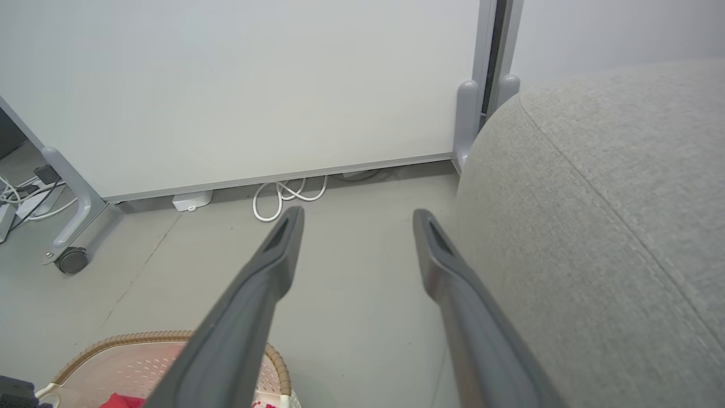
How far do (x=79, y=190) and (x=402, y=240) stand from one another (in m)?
0.819

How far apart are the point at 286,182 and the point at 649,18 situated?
32.78 inches

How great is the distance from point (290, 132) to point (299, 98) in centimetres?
8.3

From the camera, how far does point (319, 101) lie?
1.829ft

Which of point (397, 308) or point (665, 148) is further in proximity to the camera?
point (397, 308)

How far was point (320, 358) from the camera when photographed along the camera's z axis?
42.8 centimetres

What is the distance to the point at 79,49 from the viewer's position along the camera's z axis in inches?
18.68

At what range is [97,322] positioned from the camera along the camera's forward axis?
0.526m

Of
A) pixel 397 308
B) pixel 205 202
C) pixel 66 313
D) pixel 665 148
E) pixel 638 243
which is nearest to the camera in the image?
pixel 638 243

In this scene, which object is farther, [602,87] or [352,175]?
[352,175]

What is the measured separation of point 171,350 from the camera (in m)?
0.332

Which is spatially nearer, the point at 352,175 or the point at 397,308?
the point at 397,308

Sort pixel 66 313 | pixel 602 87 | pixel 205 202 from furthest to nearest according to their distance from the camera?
pixel 205 202 → pixel 66 313 → pixel 602 87

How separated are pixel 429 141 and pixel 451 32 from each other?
21.8cm

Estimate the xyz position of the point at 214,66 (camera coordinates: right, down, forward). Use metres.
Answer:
(-0.271, -0.256, 0.506)

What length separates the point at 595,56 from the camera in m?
0.500

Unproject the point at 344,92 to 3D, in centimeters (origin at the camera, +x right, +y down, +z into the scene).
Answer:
(-3.1, -22.0, 54.6)

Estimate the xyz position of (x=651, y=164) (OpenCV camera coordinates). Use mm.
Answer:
(167, -22, 149)

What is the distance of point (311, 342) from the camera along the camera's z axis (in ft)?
1.470

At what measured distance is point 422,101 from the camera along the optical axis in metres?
0.561

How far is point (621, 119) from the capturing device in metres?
0.182

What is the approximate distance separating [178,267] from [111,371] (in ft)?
0.965

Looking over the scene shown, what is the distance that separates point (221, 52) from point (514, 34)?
52.9cm
